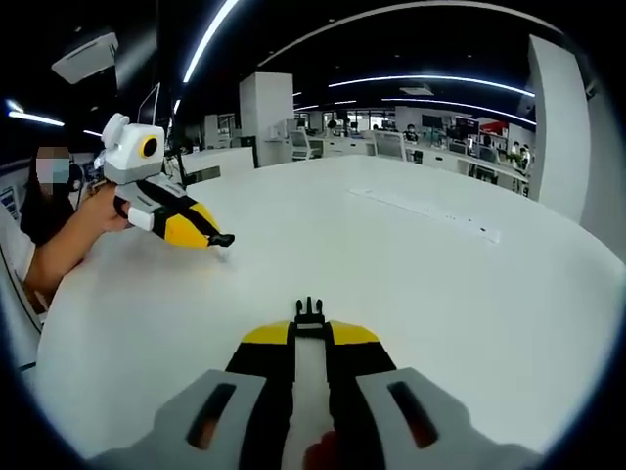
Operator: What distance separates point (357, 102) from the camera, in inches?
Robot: It's about 188.7 in away.
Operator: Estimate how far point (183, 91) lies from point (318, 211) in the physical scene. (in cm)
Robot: Best guess: 627.0 cm.
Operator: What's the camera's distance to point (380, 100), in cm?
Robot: 451.8 cm.
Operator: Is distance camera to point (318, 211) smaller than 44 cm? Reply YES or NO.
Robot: YES
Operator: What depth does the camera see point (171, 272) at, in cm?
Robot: It's about 18.4 cm away.
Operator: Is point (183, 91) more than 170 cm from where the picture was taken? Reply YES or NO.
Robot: YES
